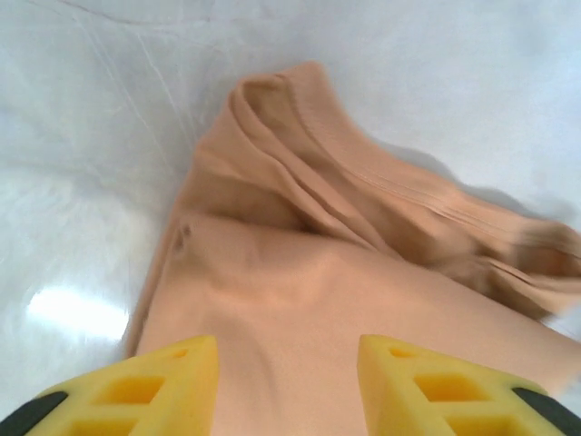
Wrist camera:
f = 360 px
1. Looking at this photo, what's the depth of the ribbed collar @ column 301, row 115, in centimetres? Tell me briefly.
It's about 11.7 cm away.
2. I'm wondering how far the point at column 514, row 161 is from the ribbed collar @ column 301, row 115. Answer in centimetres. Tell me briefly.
approx 10.4 cm
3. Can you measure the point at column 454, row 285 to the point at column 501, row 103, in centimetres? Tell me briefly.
My estimate is 7.7 cm.
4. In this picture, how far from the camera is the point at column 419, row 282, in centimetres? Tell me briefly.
Estimated at 13.9 cm.
